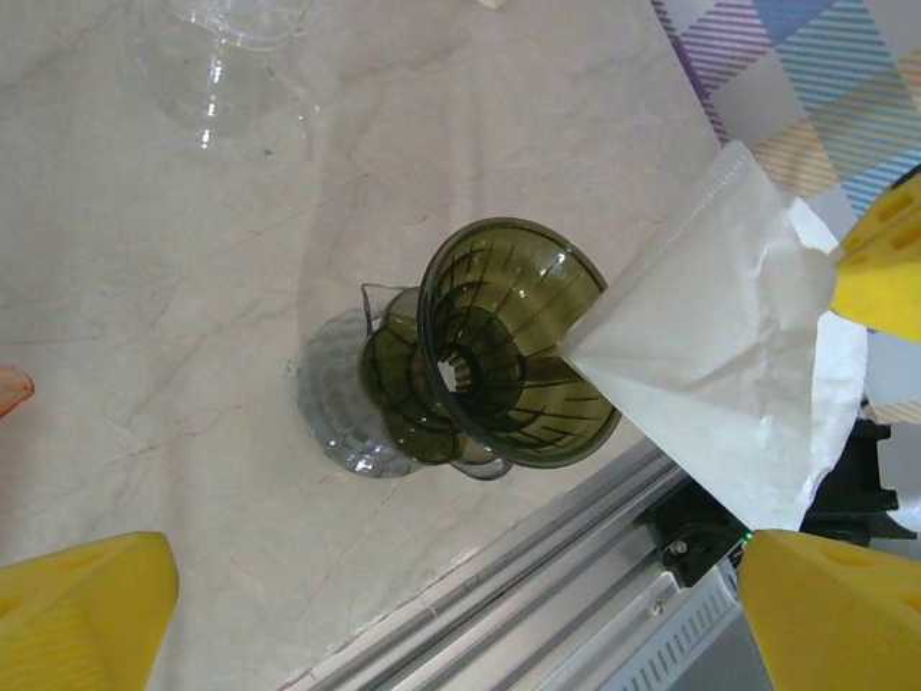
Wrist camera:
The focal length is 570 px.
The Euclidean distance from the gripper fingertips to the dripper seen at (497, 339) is 20.8 centimetres.
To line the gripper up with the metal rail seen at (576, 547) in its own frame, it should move 9.3 centimetres to the right and 24.7 centimetres down.
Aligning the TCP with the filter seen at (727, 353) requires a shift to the right.
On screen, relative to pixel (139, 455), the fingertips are lower.
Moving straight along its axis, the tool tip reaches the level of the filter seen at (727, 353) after 8.8 centimetres.
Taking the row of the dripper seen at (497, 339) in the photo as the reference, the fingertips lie below it.
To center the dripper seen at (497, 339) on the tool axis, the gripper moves 2.3 centimetres to the right and 5.3 centimetres down.
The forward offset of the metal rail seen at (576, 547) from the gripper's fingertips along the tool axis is 24.5 centimetres.
